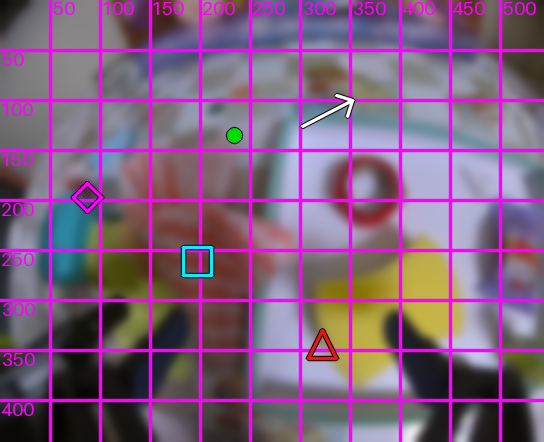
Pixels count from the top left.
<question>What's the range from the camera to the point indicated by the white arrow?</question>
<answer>21.3 centimeters</answer>
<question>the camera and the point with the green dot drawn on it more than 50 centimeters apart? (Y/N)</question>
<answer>N</answer>
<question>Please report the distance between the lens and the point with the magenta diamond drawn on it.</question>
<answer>26.3 centimeters</answer>
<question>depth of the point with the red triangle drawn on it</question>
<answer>14.9 centimeters</answer>
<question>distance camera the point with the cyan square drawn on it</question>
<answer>13.3 centimeters</answer>
